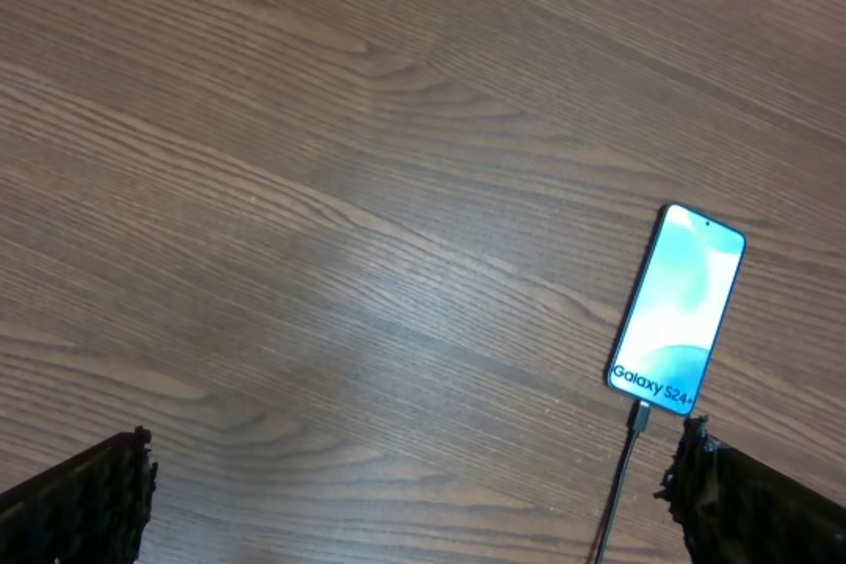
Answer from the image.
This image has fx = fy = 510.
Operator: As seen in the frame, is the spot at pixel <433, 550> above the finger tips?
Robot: no
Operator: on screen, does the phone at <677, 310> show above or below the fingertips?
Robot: above
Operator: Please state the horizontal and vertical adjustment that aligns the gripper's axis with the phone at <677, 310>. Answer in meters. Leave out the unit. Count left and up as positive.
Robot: [-0.220, -0.123]
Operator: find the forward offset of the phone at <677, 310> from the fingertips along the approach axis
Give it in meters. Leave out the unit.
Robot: 0.278
